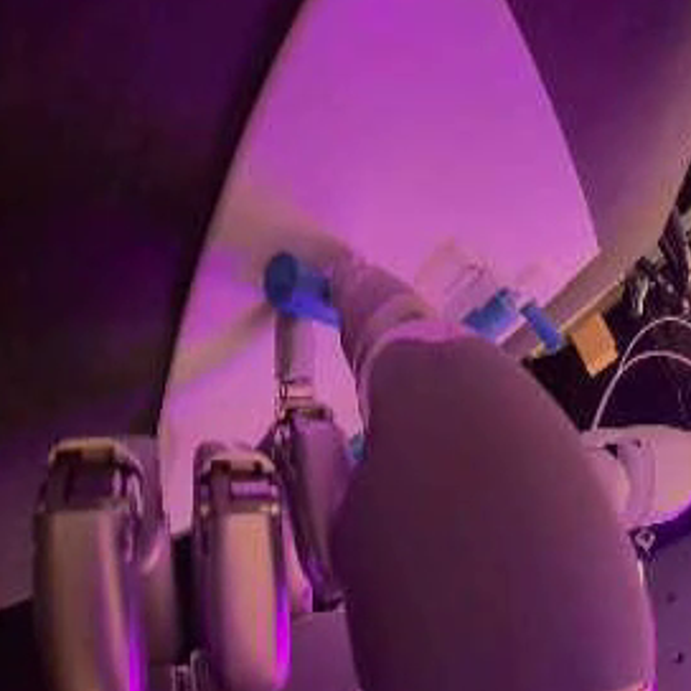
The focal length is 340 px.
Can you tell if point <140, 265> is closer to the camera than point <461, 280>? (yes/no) Yes
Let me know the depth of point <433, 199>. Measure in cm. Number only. 12.5
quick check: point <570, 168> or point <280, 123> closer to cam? point <280, 123>
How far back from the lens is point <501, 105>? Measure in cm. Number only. 10.1
